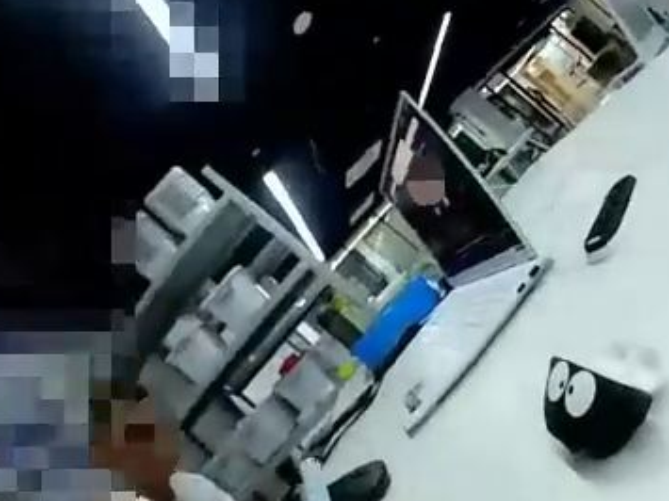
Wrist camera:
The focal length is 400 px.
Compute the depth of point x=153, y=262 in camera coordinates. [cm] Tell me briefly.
Along the camera's viewing axis, point x=153, y=262 is 222.3 centimeters out.

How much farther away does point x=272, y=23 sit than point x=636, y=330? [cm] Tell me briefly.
Compared with point x=636, y=330, point x=272, y=23 is farther from the lens by 247.5 centimeters.

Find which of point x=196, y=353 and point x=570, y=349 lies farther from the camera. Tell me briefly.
Of point x=196, y=353 and point x=570, y=349, the one farther from the camera is point x=196, y=353.

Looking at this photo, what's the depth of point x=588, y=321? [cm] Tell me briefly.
Relative to the camera, point x=588, y=321 sits at a depth of 24.9 centimeters.

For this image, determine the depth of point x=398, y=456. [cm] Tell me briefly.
Seen from the camera, point x=398, y=456 lies at a depth of 36.7 centimeters.

